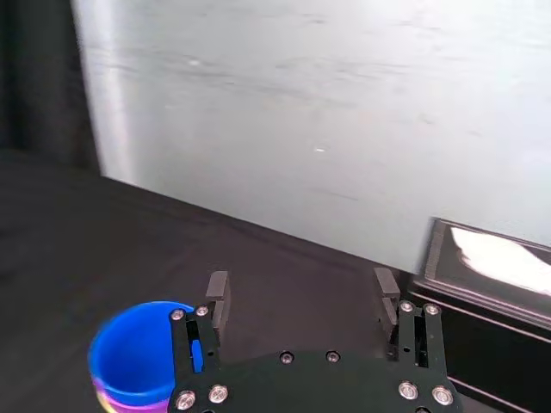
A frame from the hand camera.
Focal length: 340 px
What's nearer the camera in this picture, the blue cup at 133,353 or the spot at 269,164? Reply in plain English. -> The blue cup at 133,353, it seems.
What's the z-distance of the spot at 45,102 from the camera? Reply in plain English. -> 758 mm or so.
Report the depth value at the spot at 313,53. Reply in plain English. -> Close to 619 mm.
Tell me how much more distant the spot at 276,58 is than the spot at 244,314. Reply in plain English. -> 304 mm farther.
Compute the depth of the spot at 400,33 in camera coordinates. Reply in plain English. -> It's about 541 mm away.
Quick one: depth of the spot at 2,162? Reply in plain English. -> Close to 653 mm.
